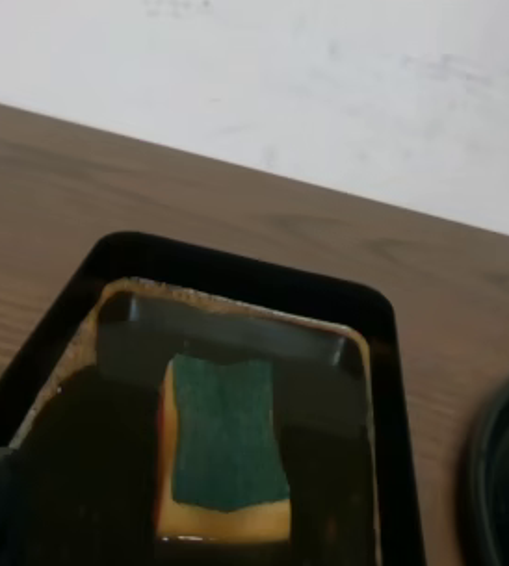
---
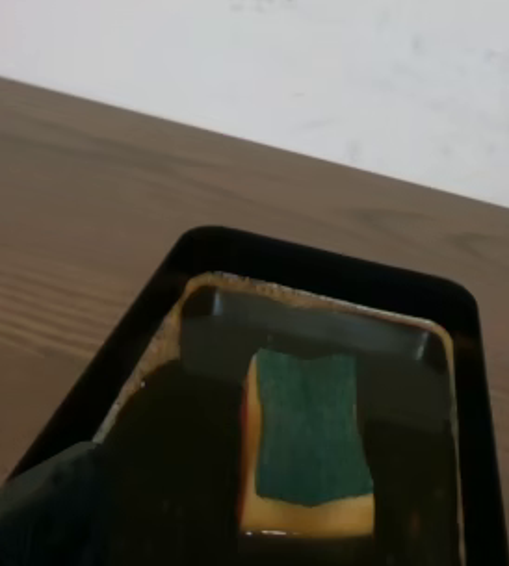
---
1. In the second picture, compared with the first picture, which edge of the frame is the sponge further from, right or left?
Left
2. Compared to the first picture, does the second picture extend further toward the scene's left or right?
Left
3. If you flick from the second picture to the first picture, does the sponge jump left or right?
Left
